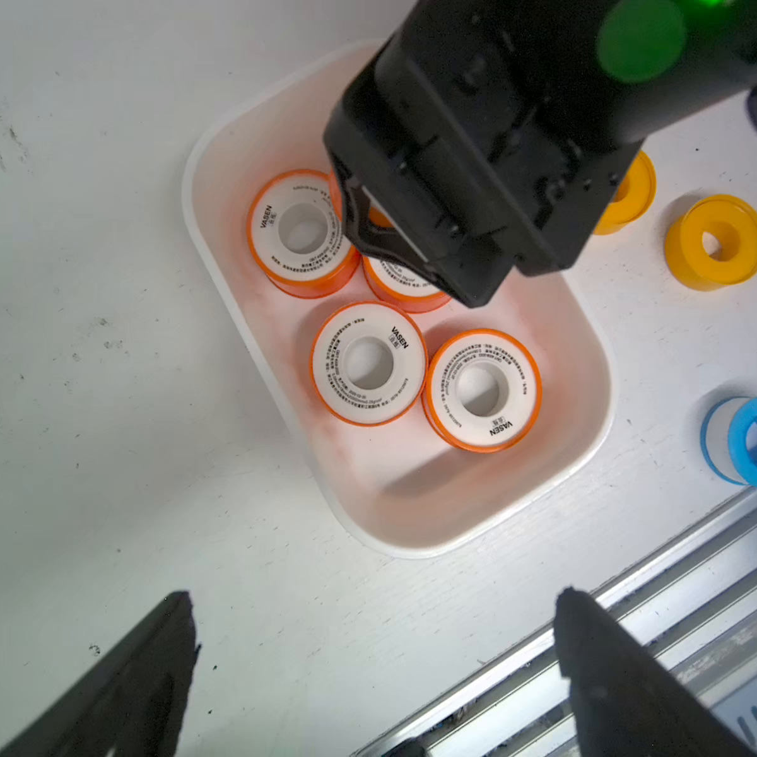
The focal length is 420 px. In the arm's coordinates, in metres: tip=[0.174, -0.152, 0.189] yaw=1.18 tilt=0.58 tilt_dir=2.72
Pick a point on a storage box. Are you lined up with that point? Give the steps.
Storage box: at (412, 484)
Spot straight below the gripper: (385, 490)
Error right in the picture ≈ 0.017 m
Error up in the picture ≈ 0.003 m
Picture right, in the arm's axes = (cos(yaw), sin(yaw)) = (cos(1.18), sin(1.18)) = (0.381, 0.925)
Picture up, in the arm's axes = (-sin(yaw), cos(yaw)) = (-0.925, 0.381)
Move = error right * picture right + error up * picture up = 0.017 * (0.381, 0.925) + 0.003 * (-0.925, 0.381) = (0.004, 0.017) m
Goal = tip + move = (0.174, -0.152) + (0.004, 0.017) = (0.178, -0.135) m
Distance to move = sqrt(0.004^2 + 0.017^2) = 0.017 m
Lined up (within 0.02 m)? 0.017 < 0.02, so yes
